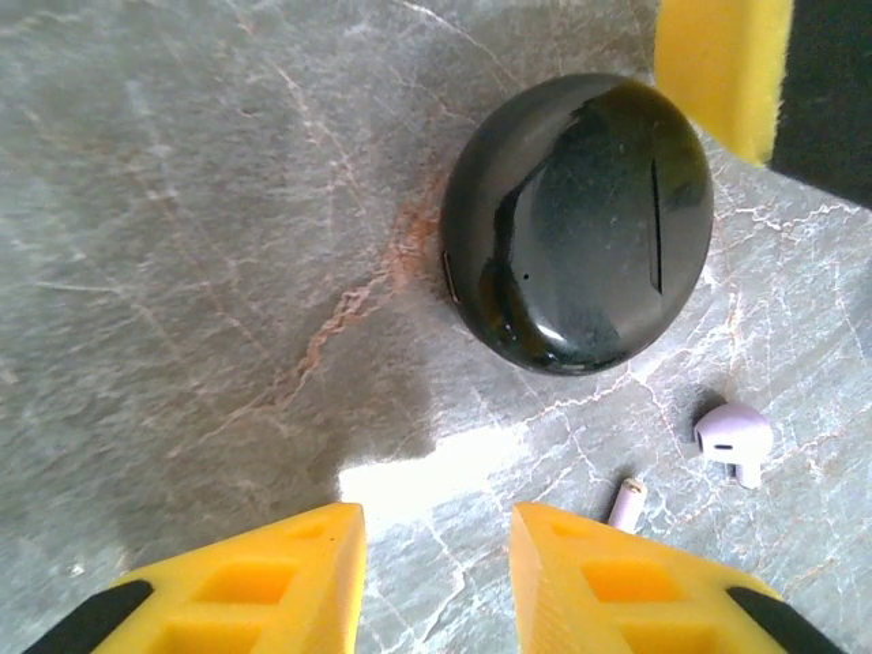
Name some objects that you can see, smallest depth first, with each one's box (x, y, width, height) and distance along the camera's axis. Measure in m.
1. yellow and black object: [26, 504, 815, 150]; 0.064 m
2. yellow and black object: [655, 0, 217, 207]; 0.065 m
3. black oval case: [441, 75, 272, 300]; 0.082 m
4. lavender wireless earbud: [694, 402, 80, 86]; 0.126 m

